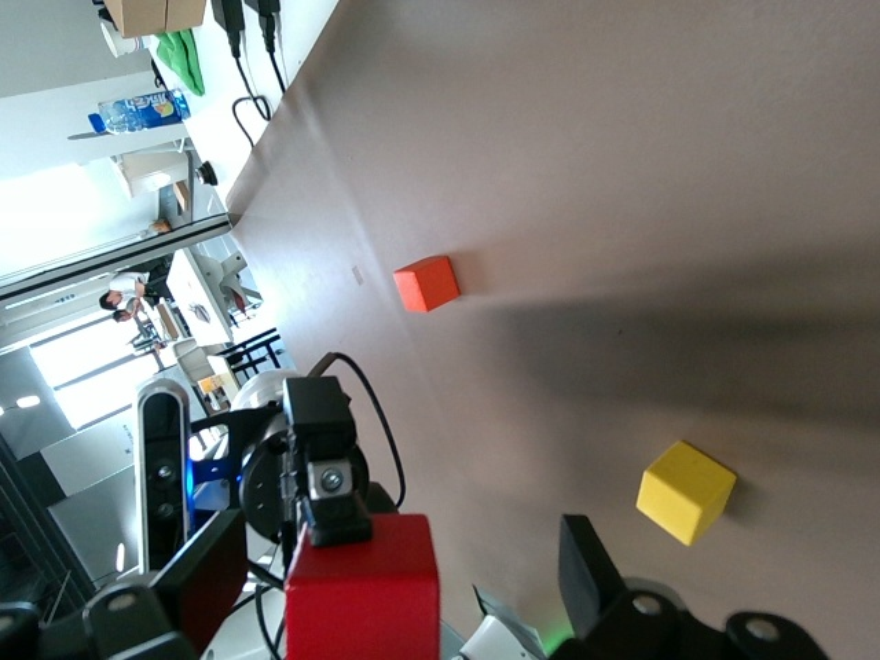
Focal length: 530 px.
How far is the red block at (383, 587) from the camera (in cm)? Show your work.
Physical size ≈ 5.4 cm
Opposite edges: (286, 587), (437, 587)
Size in pixels = 437 - 286 = 151 px
Distance = focal length · physical size / size in pixels = 530 · 5.4 / 151 = 19.0 cm
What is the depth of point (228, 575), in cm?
14.2
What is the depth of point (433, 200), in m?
0.571
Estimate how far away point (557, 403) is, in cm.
54.4
